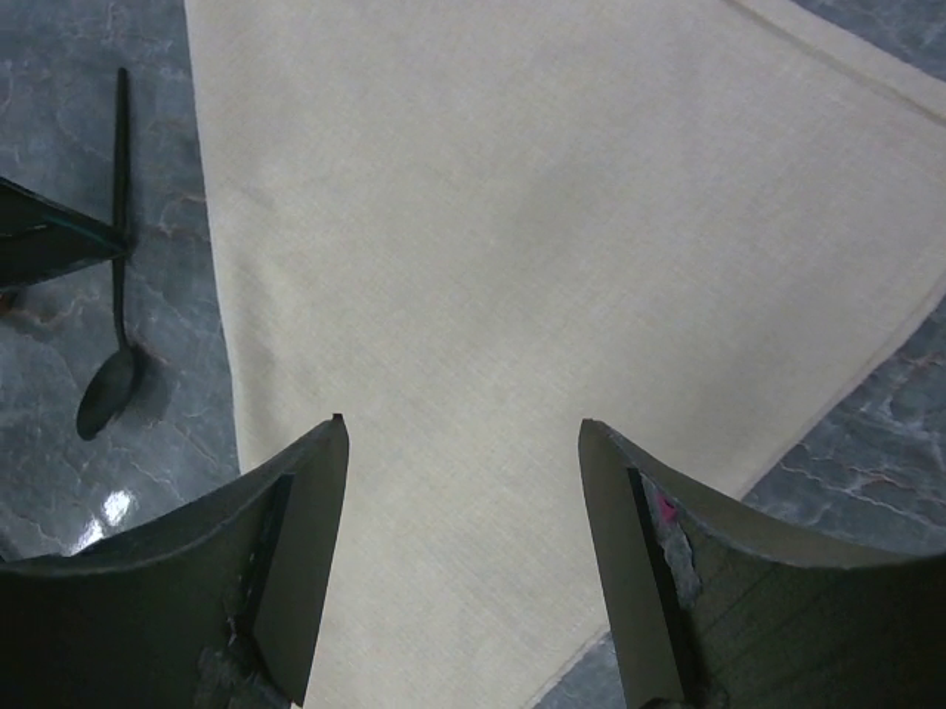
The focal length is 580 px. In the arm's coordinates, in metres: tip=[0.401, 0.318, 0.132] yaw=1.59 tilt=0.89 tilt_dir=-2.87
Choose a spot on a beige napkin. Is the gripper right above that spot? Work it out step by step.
Beige napkin: at (507, 220)
Spot straight below the gripper: (542, 398)
Gap right in the picture ≈ -0.013 m
Gap up in the picture ≈ 0.079 m
Picture right, in the arm's axes = (cos(yaw), sin(yaw)) = (cos(1.59), sin(1.59)) = (-0.019, 1.000)
Picture up, in the arm's axes = (-sin(yaw), cos(yaw)) = (-1.000, -0.019)
Move = gap right × picture right + gap up × picture up = -0.013 × (-0.019, 1.000) + 0.079 × (-1.000, -0.019) = (-0.079, -0.015) m
New position = tip + move = (0.401, 0.318) + (-0.079, -0.015) = (0.322, 0.303) m
Distance to move = √((-0.079)² + (-0.015)²) = 0.080 m
Lined up (within 0.02 m)? 0.080 ≥ 0.02, so no
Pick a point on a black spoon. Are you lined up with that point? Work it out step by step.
Black spoon: at (113, 384)
Spot straight below the gripper: (542, 398)
Gap right in the picture ≈ -0.249 m
Gap up in the picture ≈ 0.004 m
Picture right, in the arm's axes = (cos(yaw), sin(yaw)) = (cos(1.59), sin(1.59)) = (-0.019, 1.000)
Picture up, in the arm's axes = (-sin(yaw), cos(yaw)) = (-1.000, -0.019)
Move = gap right × picture right + gap up × picture up = -0.249 × (-0.019, 1.000) + 0.004 × (-1.000, -0.019) = (0.001, -0.249) m
New position = tip + move = (0.401, 0.318) + (0.001, -0.249) = (0.402, 0.069) m
Distance to move = √(0.001² + (-0.249)²) = 0.249 m
Lined up (within 0.02 m)? 0.249 ≥ 0.02, so no
